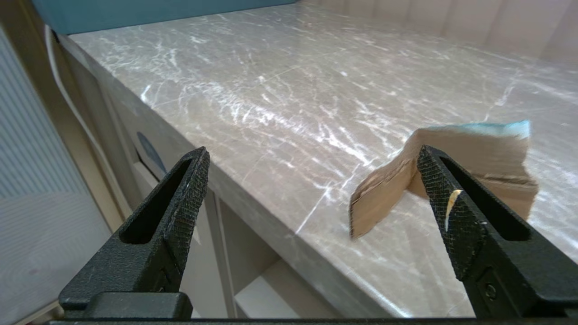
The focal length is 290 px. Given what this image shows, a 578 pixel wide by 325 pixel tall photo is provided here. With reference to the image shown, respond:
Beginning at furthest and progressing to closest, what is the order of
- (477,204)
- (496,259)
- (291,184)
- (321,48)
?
(321,48)
(291,184)
(477,204)
(496,259)

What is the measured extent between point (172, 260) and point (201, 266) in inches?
21.77

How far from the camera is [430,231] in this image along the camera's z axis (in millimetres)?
174

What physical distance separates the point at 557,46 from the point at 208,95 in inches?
19.61

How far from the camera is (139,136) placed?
55.5 centimetres

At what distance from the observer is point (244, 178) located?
0.682ft

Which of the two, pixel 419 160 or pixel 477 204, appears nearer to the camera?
pixel 477 204

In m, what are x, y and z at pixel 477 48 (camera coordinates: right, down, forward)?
(0.307, -0.188, 0.474)

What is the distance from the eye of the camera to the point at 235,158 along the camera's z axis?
227 millimetres

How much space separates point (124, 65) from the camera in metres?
0.370

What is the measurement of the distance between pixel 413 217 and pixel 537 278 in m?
0.122

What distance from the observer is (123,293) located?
0.062m

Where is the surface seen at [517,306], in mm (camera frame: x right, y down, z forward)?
(52, 33, 66)

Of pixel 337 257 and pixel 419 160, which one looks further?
pixel 337 257

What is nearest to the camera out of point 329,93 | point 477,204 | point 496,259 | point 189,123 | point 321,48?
point 496,259

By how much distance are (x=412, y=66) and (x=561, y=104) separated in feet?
0.554

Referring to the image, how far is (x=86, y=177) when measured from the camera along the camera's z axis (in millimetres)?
766

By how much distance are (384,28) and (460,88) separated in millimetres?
278

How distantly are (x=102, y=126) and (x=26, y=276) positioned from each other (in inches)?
20.11

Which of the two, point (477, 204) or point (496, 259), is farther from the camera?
point (477, 204)

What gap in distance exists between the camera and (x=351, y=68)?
0.384 m

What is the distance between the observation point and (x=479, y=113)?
0.964ft

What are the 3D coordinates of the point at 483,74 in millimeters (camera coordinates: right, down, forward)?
(257, -118, 383)
